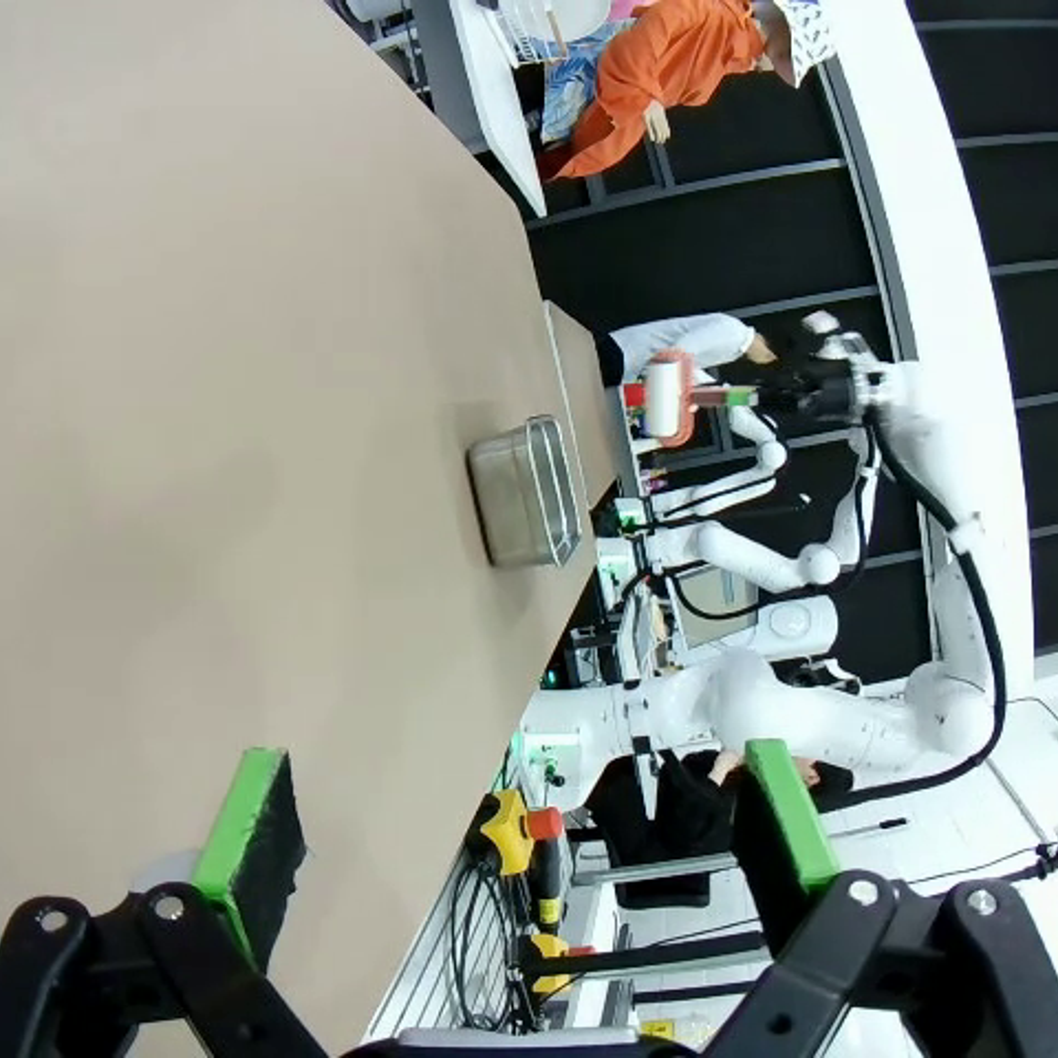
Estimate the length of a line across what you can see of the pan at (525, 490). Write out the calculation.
Physical size ~ 11.0 cm
Edges: (508, 431), (544, 565)
Size in the image = sqrt((544 - 508)**2 + (565 - 431)**2) = 139 px
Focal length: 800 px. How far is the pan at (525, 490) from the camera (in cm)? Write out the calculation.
Distance from the camera = focal length * physical size / size in the image = 800 * 11.0 / 139 = 63.3 cm
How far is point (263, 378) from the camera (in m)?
0.353
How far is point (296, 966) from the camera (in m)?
0.280
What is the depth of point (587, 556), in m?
1.217
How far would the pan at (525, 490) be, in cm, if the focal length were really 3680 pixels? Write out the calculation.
Distance from the camera = focal length * physical size / size in the image = 3680 * 11.0 / 139 = 291.2 cm
